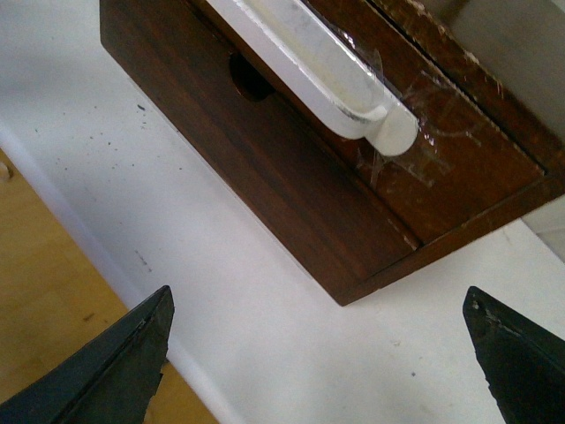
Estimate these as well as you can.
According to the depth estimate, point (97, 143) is 30 cm from the camera.
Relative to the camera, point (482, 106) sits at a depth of 16 cm.
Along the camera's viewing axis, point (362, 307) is 33 cm out.
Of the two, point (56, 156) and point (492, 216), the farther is point (56, 156).
